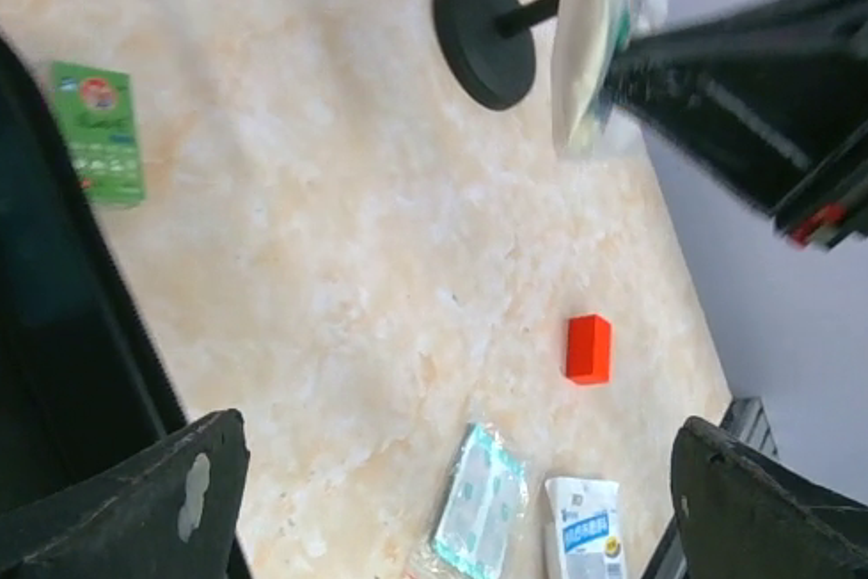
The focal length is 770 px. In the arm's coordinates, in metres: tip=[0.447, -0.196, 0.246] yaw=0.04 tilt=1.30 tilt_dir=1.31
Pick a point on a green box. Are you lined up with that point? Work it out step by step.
Green box: pixel (91, 98)
Going straight down, the gripper lands at: (27, 505)
Gap right in the picture ≈ -0.010 m (as if seen from straight overhead; perspective puts the point's pixel right of the landing spot)
Gap up in the picture ≈ 0.166 m
Picture right, in the arm's axes = (cos(yaw), sin(yaw)) = (cos(0.04), sin(0.04)) = (0.999, 0.040)
Picture up, in the arm's axes = (-sin(yaw), cos(yaw)) = (-0.040, 0.999)
Move = gap right × picture right + gap up × picture up = -0.010 × (0.999, 0.040) + 0.166 × (-0.040, 0.999) = (-0.017, 0.165) m
Target = tip + move = (0.447, -0.196) + (-0.017, 0.165) = (0.430, -0.031) m
Distance to move = √((-0.017)² + 0.165²) = 0.166 m
Lined up (within 0.02 m)? 0.166 ≥ 0.02, so no
